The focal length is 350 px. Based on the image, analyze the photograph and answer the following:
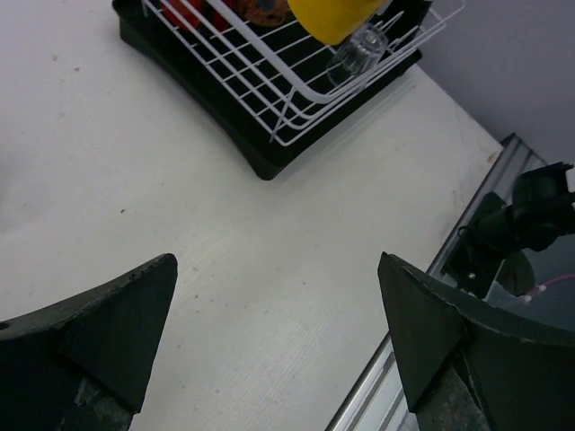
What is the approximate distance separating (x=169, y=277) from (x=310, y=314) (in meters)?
0.279

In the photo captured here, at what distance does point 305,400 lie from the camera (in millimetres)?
357

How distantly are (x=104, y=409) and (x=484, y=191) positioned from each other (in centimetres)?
63.9

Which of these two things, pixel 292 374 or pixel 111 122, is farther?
pixel 111 122

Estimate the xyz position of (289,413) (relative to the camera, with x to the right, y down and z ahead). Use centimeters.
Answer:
(-0.3, 19.5, 34.7)

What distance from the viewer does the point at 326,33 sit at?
402mm

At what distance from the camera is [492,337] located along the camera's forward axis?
6.9cm

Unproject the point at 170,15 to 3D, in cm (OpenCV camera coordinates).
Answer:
(-15.1, -24.9, 42.7)

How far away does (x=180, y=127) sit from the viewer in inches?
17.19

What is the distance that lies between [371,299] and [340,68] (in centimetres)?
32.2

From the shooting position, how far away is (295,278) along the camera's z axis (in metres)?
0.408

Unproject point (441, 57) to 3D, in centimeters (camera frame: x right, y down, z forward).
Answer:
(30.1, -32.7, 70.3)

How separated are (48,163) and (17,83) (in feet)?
0.360

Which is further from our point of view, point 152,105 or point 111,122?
point 152,105

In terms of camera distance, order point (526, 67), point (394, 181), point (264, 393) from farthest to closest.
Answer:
point (526, 67) > point (394, 181) > point (264, 393)

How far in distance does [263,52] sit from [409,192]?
31.2 cm

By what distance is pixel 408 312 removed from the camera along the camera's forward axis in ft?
0.369

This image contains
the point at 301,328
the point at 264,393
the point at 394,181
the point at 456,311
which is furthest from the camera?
the point at 394,181

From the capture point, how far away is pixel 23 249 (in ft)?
1.058

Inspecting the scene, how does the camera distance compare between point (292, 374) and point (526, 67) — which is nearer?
point (292, 374)

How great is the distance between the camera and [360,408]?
1.217ft

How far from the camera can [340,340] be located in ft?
1.306
